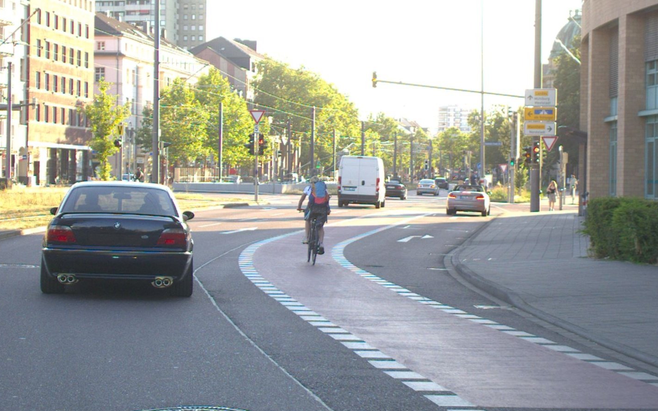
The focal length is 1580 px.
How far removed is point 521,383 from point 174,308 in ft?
21.6

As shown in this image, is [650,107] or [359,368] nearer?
[359,368]

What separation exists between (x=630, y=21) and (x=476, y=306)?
38.4 meters

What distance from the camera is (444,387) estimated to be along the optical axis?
11.1 meters

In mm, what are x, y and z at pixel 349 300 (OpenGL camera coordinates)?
(250, -1150, -19396)

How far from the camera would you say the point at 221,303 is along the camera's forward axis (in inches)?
713

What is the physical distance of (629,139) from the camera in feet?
184

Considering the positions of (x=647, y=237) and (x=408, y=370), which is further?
(x=647, y=237)

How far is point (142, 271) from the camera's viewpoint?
1806cm

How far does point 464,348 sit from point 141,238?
546cm

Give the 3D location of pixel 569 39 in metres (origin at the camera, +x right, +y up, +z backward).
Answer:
(11.68, 7.96, -76.88)

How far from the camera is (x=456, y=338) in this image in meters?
14.8

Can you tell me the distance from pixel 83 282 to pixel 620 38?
41.6 m

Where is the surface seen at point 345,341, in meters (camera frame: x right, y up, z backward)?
(0.15, -1.20, -14.11)

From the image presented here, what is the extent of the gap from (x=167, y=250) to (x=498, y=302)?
4514 millimetres

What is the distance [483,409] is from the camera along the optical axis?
33.1ft

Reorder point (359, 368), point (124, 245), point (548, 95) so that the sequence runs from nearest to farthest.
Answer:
point (359, 368) < point (124, 245) < point (548, 95)

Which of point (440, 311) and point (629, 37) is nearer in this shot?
point (440, 311)

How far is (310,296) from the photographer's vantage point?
64.1ft

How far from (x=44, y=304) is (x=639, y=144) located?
36980mm

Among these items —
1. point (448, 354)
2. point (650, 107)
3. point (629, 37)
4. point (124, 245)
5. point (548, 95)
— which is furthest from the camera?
point (548, 95)

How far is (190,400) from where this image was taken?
10239 mm

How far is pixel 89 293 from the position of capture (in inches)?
746
